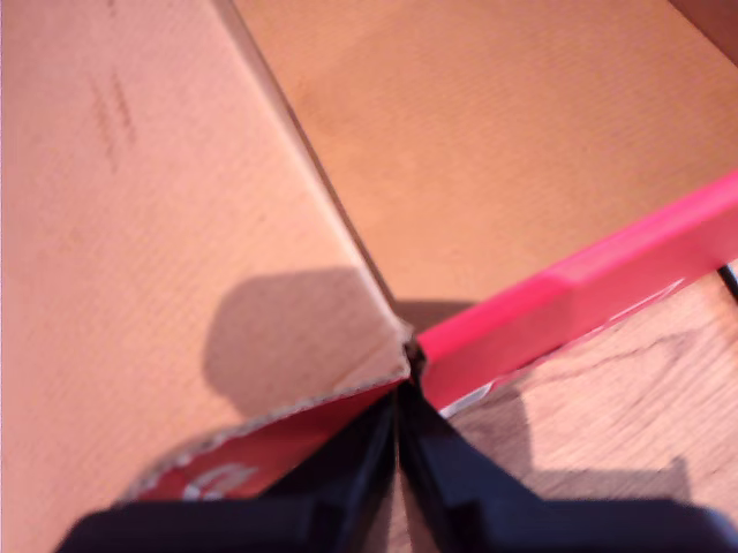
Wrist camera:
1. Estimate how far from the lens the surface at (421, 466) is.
Close to 9.2cm.
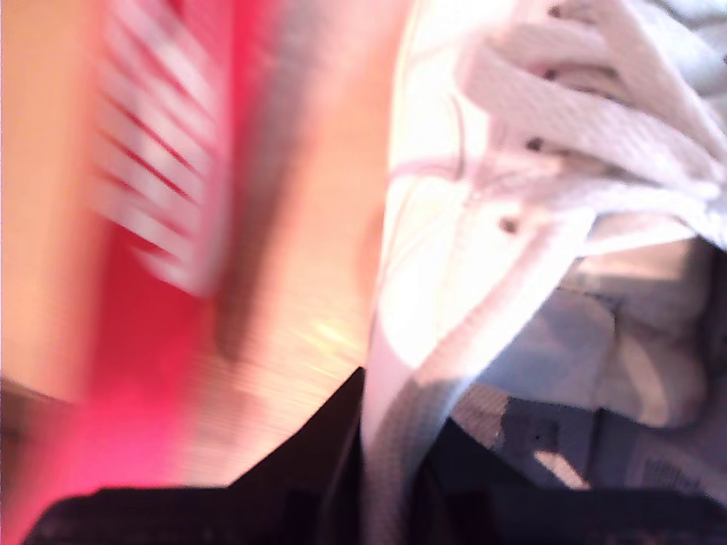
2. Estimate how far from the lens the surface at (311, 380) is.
Close to 21.6cm.
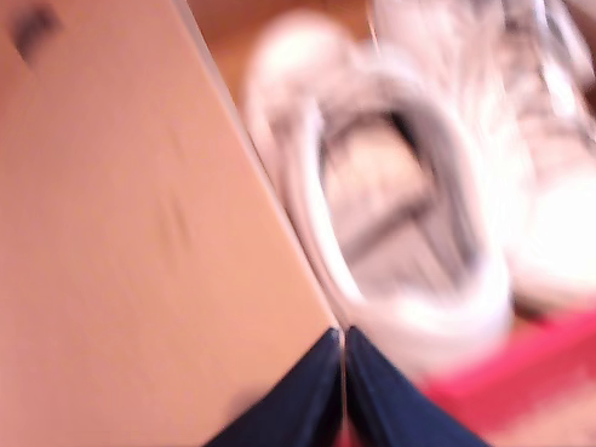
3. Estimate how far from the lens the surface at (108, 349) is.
Close to 22.5cm.
